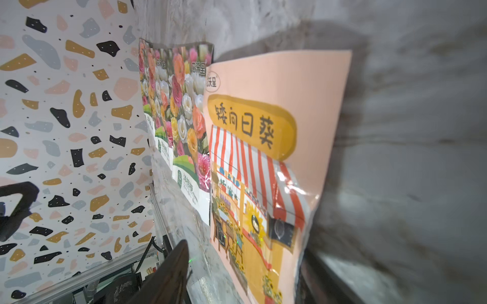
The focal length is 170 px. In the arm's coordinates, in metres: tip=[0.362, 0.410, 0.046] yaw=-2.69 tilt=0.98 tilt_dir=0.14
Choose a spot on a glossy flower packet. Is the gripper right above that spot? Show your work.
Glossy flower packet: pixel (274, 95)
Going straight down, the gripper lands at: (264, 235)
Error right in the picture ~ 0.003 m
Error up in the picture ~ 0.077 m
Picture right, in the arm's axes = (cos(yaw), sin(yaw)) = (cos(-2.69), sin(-2.69)) = (-0.900, -0.436)
Picture up, in the arm's axes = (-sin(yaw), cos(yaw)) = (0.436, -0.900)
Move = error right * picture right + error up * picture up = 0.003 * (-0.900, -0.436) + 0.077 * (0.436, -0.900) = (0.031, -0.071) m
Target = tip + move = (0.362, 0.410) + (0.031, -0.071) = (0.393, 0.339) m
Length of the move = sqrt(0.031**2 + (-0.071)**2) = 0.077 m
Lined up (within 0.02 m)? 0.077 >= 0.02, so no
